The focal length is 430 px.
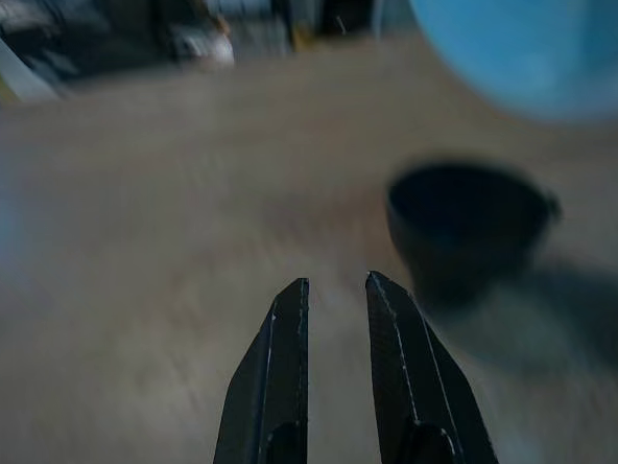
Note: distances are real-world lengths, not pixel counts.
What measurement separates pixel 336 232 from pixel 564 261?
158mm

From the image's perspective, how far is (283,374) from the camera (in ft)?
0.24

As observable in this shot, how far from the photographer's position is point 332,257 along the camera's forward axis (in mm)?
308

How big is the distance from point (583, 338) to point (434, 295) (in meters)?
0.09

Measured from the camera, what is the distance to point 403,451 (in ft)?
0.22

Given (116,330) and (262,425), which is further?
(116,330)

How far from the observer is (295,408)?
67 mm

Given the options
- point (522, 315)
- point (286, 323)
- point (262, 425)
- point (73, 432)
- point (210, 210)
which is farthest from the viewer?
point (210, 210)

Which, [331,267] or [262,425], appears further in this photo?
[331,267]

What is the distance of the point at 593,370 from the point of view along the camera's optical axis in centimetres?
23.1

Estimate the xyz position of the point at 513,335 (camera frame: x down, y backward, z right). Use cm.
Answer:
(6.0, -24.9, 11.8)

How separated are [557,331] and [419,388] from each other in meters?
0.22

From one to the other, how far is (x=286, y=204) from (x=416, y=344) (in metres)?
0.29

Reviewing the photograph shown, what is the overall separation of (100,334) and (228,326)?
0.08 m

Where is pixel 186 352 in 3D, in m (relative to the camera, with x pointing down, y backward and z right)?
(0.071, -0.250, -0.072)

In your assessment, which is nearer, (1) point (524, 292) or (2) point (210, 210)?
(1) point (524, 292)

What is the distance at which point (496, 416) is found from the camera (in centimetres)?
21.2

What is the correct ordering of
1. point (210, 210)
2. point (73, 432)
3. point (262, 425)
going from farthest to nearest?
point (210, 210), point (73, 432), point (262, 425)

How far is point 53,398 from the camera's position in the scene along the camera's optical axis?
0.749 ft

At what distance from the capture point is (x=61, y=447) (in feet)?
0.68

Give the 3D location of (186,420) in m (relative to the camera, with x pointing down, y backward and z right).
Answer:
(0.096, -0.217, -0.063)

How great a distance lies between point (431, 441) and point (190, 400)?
189 mm

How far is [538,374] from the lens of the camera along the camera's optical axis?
0.753ft
